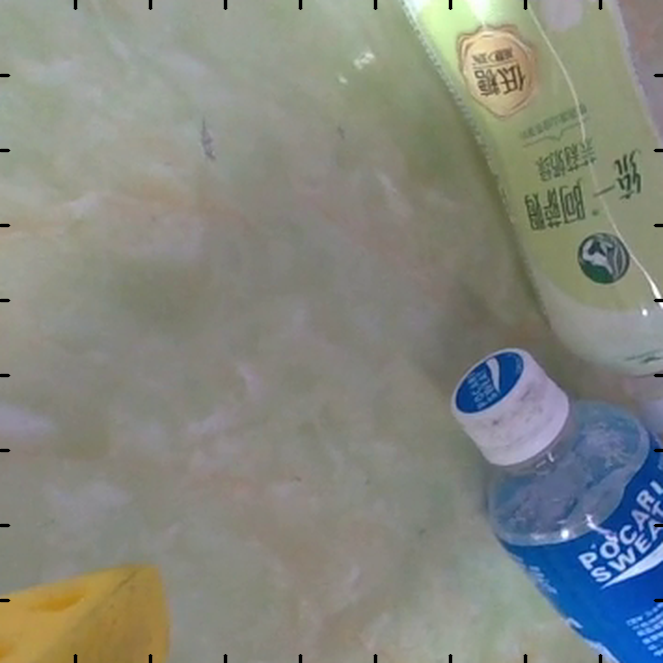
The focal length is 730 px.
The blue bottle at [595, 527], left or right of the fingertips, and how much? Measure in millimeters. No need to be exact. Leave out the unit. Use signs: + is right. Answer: 46
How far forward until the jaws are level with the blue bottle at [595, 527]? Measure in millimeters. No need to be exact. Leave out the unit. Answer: 90
